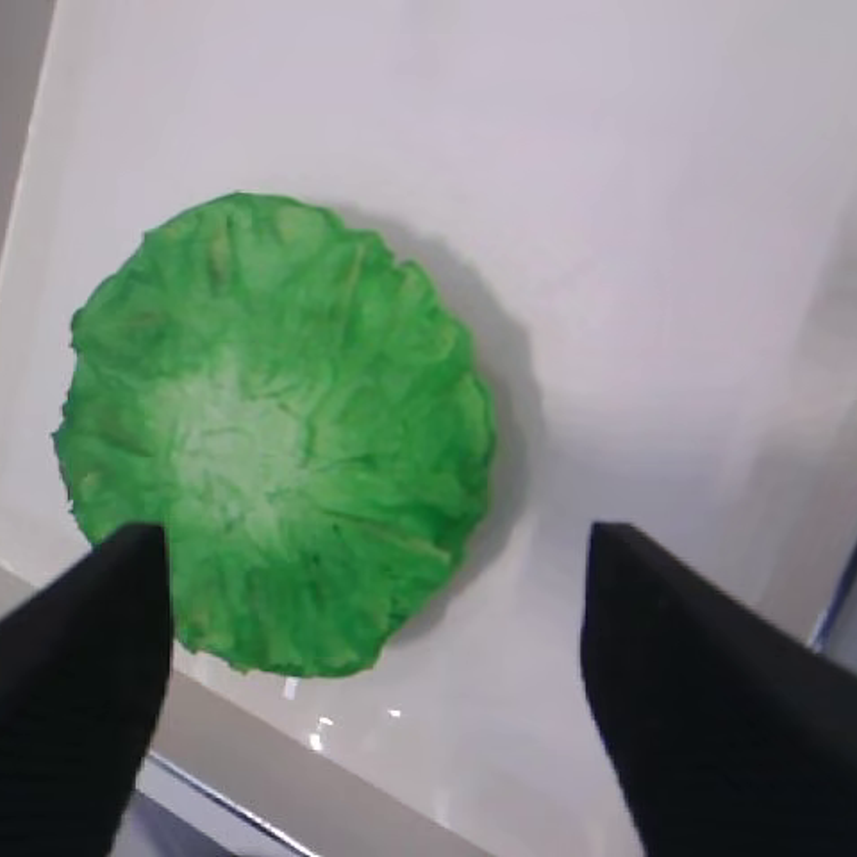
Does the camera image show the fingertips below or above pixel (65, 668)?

above

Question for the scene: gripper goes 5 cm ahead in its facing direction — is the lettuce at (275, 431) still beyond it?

yes

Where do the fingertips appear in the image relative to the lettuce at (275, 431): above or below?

below

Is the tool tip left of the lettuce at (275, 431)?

no

